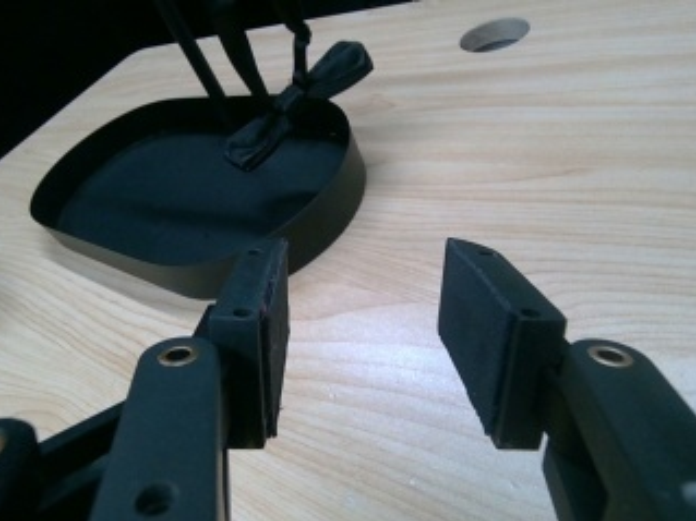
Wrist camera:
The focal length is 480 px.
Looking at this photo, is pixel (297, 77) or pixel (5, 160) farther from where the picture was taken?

pixel (5, 160)

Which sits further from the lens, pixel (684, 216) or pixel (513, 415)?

pixel (684, 216)

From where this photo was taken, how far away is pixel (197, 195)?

0.337 m

